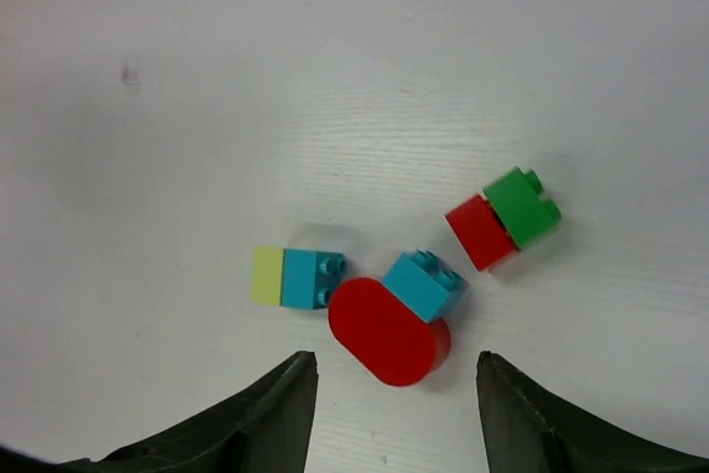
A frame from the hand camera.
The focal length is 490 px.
- If a plan requires the yellow-green brick near x=267, y=270 to be left of the gripper in the camera view, is that requirement met?
- Yes
- If you widened the canvas to add room next to the green brick near x=527, y=215 on the side away from the red half-round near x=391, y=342, which edge would you extend, left or right?
- Right
- If the red half-round and the yellow-green brick near x=267, y=270 swapped places, which way would the yellow-green brick near x=267, y=270 have to move across the image, right or left?
- Right
